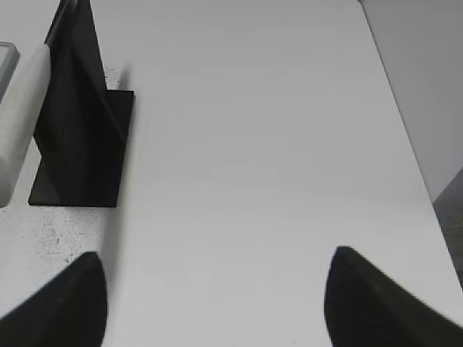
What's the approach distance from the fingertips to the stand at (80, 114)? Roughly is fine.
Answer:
Something like 27 cm.
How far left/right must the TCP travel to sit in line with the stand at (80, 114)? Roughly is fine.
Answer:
Maybe 11 cm to the left.
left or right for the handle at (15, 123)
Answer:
I'd say left.
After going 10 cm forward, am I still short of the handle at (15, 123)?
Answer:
yes
